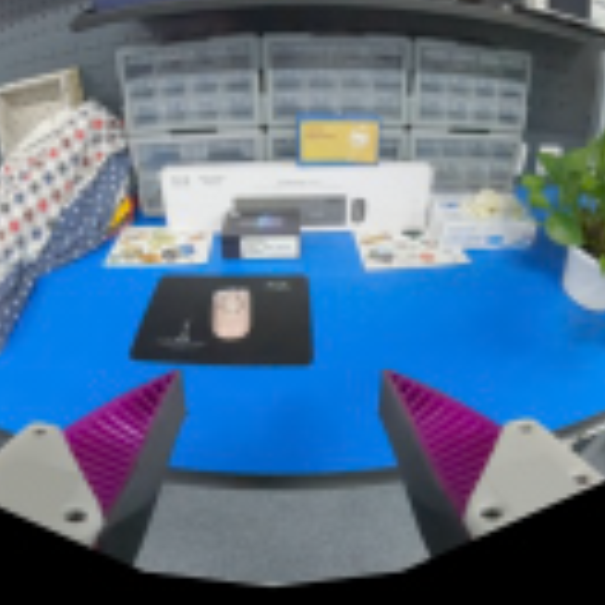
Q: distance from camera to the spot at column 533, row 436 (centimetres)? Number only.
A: 10.0
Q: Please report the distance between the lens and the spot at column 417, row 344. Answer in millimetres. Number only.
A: 575
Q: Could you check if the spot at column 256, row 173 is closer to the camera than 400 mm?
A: No.
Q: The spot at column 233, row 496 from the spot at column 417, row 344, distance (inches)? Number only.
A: 35.8
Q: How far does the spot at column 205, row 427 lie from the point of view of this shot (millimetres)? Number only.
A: 468
